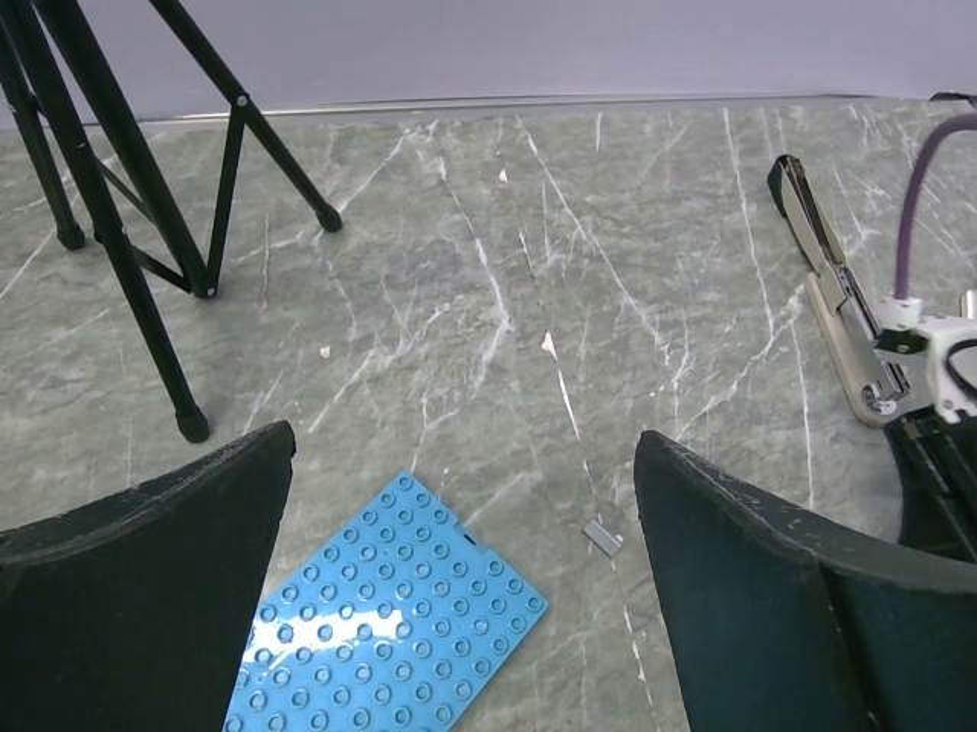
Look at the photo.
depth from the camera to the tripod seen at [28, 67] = 264mm.
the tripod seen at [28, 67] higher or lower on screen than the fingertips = Higher.
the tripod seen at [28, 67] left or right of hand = Left.
